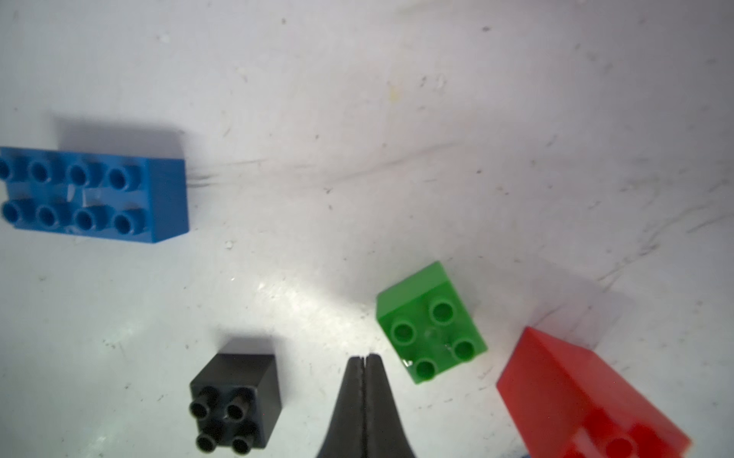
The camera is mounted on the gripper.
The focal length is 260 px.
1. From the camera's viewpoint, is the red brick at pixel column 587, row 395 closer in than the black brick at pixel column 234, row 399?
Yes.
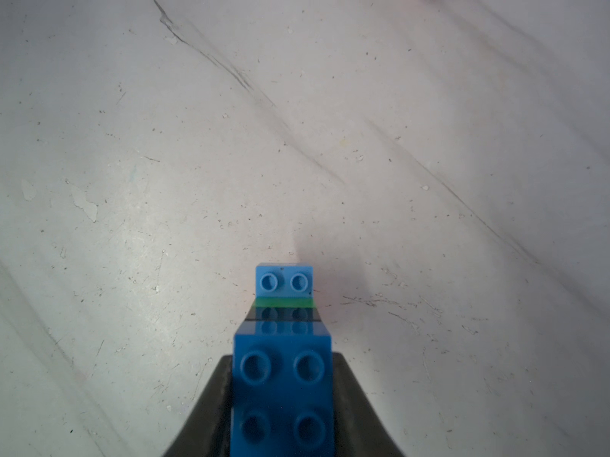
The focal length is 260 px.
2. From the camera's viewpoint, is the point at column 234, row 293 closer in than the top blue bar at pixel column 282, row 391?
No.
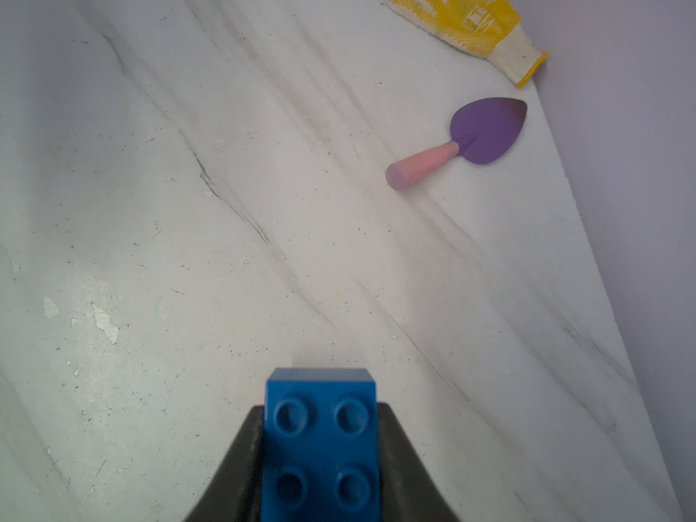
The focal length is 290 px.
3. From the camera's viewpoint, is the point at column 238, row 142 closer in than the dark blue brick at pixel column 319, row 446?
No.
